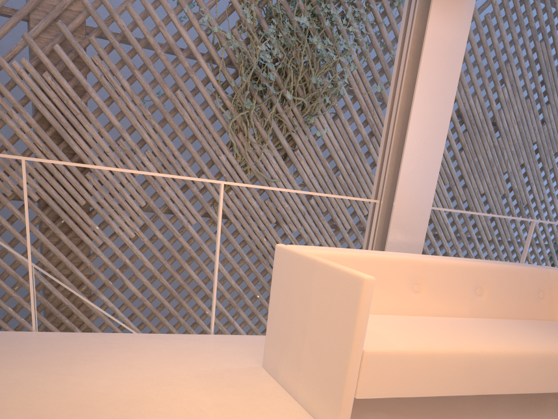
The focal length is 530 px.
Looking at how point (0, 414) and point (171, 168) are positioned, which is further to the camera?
point (171, 168)

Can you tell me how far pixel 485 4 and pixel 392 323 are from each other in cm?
334

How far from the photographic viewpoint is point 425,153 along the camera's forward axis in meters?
1.95

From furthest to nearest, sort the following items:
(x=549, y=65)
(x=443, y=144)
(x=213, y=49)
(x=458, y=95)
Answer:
1. (x=549, y=65)
2. (x=458, y=95)
3. (x=213, y=49)
4. (x=443, y=144)

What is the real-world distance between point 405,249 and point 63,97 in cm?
187

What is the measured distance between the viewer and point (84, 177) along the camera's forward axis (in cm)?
298

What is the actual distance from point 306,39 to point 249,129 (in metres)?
0.61

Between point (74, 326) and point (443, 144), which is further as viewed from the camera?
point (74, 326)

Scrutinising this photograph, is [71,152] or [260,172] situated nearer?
[71,152]

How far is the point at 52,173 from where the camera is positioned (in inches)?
114

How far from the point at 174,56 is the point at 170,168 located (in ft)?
5.52

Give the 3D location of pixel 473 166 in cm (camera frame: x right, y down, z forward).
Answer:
(137, -27, 417)

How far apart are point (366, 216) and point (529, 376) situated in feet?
8.72

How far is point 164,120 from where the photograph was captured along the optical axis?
3.21 meters

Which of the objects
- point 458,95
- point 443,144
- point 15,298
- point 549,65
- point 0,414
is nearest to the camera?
point 0,414

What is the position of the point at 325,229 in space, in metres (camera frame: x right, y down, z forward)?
(0.30, 0.13, 3.69)

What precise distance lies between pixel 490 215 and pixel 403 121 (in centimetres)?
53

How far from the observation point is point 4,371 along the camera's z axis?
126 cm

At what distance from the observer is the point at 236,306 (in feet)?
11.2

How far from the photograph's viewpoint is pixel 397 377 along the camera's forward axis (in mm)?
1100

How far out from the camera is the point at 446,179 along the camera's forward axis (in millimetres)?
4071

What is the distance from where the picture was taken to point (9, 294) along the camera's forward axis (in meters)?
2.82

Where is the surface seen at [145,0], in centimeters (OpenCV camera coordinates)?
(-64, -92, 308)
